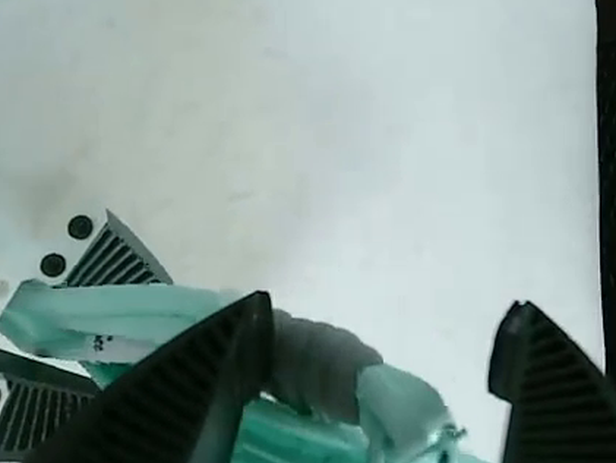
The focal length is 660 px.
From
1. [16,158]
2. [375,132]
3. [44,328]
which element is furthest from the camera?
[375,132]

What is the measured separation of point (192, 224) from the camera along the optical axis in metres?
0.337

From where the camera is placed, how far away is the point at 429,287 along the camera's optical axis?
0.415 metres

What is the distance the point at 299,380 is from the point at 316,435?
14 mm

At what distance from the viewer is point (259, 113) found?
0.355 meters

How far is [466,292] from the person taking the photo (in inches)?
16.95

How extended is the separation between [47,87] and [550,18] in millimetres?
346

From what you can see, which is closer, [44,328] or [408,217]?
[44,328]

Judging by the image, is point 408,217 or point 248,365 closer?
point 248,365

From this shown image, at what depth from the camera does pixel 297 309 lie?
14.52 inches

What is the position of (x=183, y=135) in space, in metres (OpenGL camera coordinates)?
(-0.063, 0.049, -0.334)

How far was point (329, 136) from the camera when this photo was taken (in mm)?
378

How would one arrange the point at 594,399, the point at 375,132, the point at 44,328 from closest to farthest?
the point at 594,399
the point at 44,328
the point at 375,132

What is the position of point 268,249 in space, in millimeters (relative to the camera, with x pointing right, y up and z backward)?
(-22, -10, -359)

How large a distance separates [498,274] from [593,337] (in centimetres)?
10.8

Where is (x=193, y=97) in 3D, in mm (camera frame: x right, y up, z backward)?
(-59, 69, -336)

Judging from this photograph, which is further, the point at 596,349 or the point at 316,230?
the point at 596,349

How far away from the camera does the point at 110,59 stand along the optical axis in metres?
0.315

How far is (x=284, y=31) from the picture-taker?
362 mm

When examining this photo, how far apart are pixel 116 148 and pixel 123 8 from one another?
0.224 ft

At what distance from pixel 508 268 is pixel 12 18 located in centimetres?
33.3

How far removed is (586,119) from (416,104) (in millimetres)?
158

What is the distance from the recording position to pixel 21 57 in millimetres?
295
